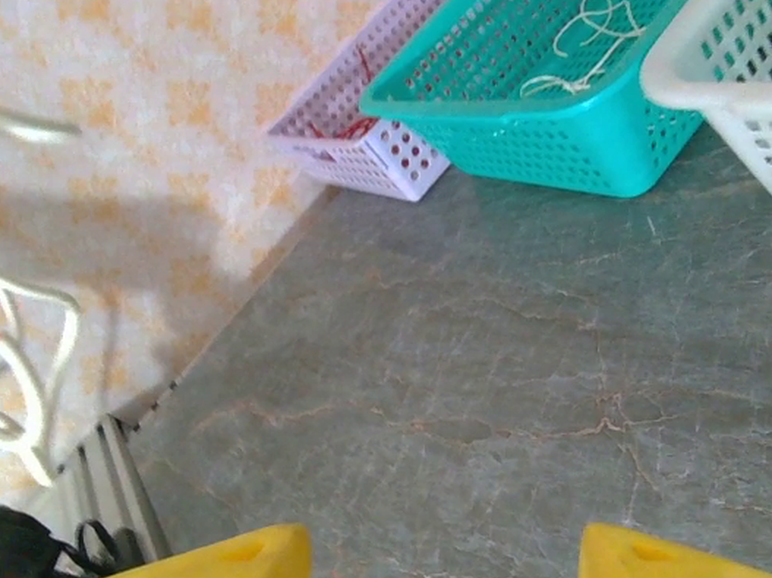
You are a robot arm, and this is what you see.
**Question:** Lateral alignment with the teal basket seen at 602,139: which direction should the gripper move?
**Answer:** right

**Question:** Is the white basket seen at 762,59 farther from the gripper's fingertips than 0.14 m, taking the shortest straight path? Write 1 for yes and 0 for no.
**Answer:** 1

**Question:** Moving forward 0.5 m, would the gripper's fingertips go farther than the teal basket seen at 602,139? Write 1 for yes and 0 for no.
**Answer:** 1

